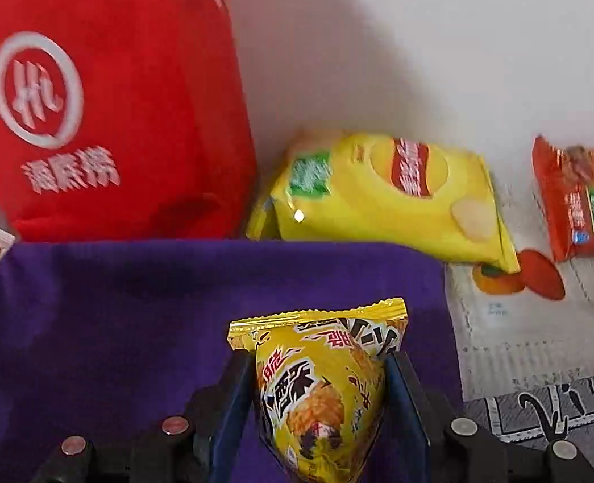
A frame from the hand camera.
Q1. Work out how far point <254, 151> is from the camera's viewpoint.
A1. 32 centimeters

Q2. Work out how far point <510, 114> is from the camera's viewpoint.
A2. 27 centimeters

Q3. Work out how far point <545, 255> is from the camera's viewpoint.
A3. 24 centimeters

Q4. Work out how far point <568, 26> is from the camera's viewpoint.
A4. 20 centimeters

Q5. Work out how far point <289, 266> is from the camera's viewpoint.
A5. 21 centimeters

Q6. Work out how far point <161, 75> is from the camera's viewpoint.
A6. 16 centimeters

